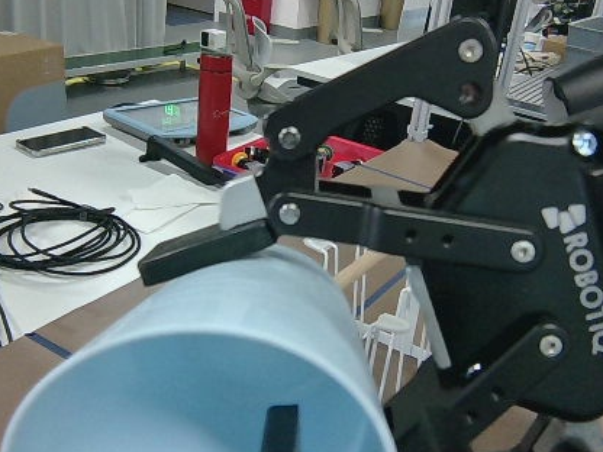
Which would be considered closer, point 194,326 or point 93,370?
point 194,326

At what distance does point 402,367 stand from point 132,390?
0.546 meters

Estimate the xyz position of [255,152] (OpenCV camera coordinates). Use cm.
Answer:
(-9.2, -14.8, 135.7)

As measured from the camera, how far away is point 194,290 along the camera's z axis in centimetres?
16.6

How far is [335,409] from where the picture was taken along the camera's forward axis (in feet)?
0.613

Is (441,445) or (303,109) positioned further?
(303,109)

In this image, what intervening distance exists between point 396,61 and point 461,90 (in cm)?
1.8

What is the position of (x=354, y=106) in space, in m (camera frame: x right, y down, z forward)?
(0.013, -0.029, 0.164)

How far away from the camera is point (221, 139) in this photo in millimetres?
1358

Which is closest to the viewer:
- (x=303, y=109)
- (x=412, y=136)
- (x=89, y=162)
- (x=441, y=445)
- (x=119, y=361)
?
(x=441, y=445)

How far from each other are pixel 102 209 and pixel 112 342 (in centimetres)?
99.2

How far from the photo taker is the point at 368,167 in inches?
48.80

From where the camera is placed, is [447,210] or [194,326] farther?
[447,210]

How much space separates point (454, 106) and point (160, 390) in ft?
0.391

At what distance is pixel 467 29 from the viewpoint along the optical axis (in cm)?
15.8

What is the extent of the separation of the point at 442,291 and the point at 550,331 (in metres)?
0.028

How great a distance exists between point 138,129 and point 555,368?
1347 millimetres

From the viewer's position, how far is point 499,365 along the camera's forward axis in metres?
0.170

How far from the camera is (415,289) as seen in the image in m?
0.176

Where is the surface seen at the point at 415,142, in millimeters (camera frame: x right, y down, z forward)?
(238, -174, 1395)

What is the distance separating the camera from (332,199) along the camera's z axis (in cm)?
16.7

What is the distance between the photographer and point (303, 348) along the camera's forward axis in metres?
0.144

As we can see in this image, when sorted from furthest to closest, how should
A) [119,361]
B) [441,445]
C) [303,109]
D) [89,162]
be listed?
[89,162]
[119,361]
[303,109]
[441,445]
